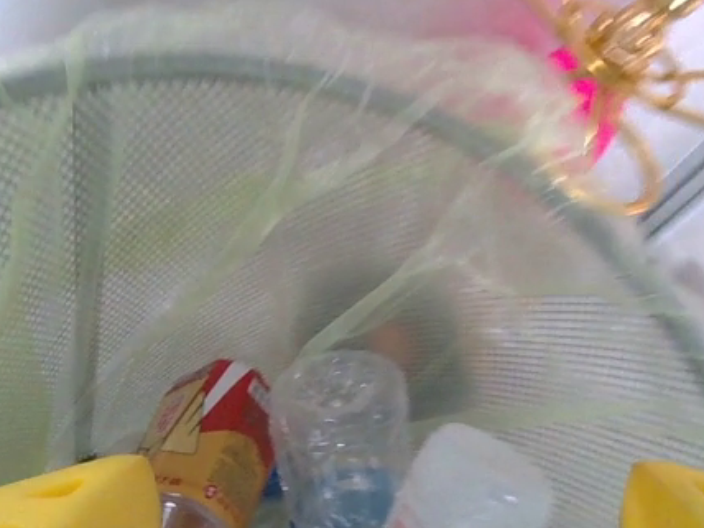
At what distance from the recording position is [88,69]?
176 mm

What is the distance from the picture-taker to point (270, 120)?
0.214 m

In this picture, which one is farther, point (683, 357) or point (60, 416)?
point (60, 416)

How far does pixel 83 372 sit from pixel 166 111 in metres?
0.141

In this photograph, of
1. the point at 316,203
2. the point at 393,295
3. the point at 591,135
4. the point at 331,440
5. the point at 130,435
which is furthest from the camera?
the point at 130,435

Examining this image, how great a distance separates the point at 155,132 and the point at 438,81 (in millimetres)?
90

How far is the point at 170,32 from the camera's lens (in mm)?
189

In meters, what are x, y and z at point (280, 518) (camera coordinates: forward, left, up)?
(0.332, 0.037, -0.133)

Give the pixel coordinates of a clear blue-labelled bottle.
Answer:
(339,444)

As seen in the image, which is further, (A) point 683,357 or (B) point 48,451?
(B) point 48,451

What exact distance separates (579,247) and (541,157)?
0.034 meters

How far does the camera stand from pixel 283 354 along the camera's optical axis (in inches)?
12.48

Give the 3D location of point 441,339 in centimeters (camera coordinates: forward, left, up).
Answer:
(26.7, -3.8, -3.2)

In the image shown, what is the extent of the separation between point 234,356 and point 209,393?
2.4 cm

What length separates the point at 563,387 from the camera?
232 millimetres

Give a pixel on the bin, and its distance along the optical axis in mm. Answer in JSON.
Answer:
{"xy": [109, 229], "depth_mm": 223}

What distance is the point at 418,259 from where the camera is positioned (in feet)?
0.801

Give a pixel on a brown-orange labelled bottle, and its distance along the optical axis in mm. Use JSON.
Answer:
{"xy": [198, 467], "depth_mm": 269}

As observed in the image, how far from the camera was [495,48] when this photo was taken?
0.661 ft

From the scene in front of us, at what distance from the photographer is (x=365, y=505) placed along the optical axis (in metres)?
0.278
